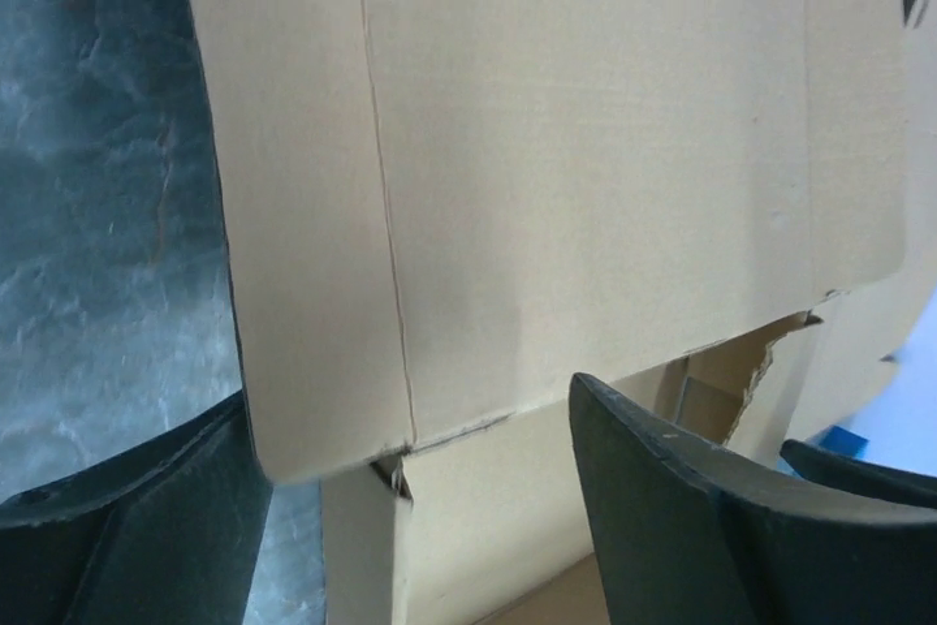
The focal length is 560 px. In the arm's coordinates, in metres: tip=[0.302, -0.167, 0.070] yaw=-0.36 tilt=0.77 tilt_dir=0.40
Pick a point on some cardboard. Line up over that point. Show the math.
Cardboard: pixel (551, 188)
Where the gripper would land: (424, 384)
Error right in the image ≈ 0.046 m
Error up in the image ≈ 0.046 m
Image right, in the arm's axes = (cos(yaw), sin(yaw)) = (cos(-0.36), sin(-0.36)) = (0.936, -0.352)
Image up, in the arm's axes = (-sin(yaw), cos(yaw)) = (0.352, 0.936)
Move = error right × image right + error up × image up = 0.046 × (0.936, -0.352) + 0.046 × (0.352, 0.936) = (0.059, 0.027) m
Target = tip + move = (0.302, -0.167) + (0.059, 0.027) = (0.361, -0.140) m
Length of the move = √(0.059² + 0.027²) = 0.065 m
Lined up before moving (within 0.02 m)? 0.065 ≥ 0.02, so no
